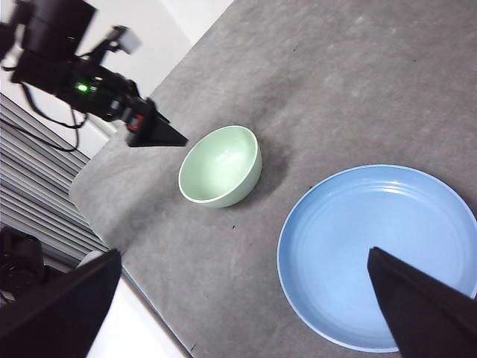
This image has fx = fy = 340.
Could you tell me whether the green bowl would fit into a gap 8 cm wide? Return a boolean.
false

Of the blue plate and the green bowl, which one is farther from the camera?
the green bowl

